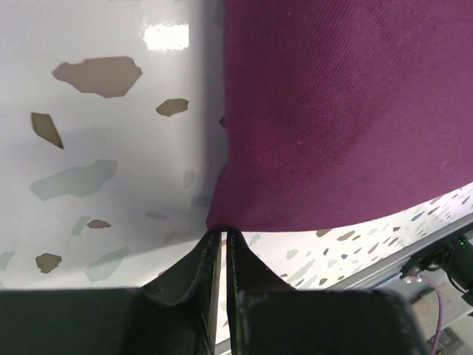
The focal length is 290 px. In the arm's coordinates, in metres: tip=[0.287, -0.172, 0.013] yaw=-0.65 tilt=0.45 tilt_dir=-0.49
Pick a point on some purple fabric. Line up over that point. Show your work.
Purple fabric: pixel (349, 94)
Going straight down, the gripper lands at: (223, 223)
Error right in the picture: about 0.033 m
Error up in the picture: about 0.079 m
Picture right, in the arm's axes = (cos(yaw), sin(yaw)) = (cos(-0.65), sin(-0.65)) = (0.796, -0.605)
Picture up, in the arm's axes = (-sin(yaw), cos(yaw)) = (0.605, 0.796)
Move = error right * picture right + error up * picture up = 0.033 * (0.796, -0.605) + 0.079 * (0.605, 0.796) = (0.074, 0.043) m
New position = tip + move = (0.287, -0.172) + (0.074, 0.043) = (0.361, -0.129) m
Distance to move = sqrt(0.074^2 + 0.043^2) = 0.086 m
Lined up already (within 0.02 m)? 0.086 >= 0.02, so no
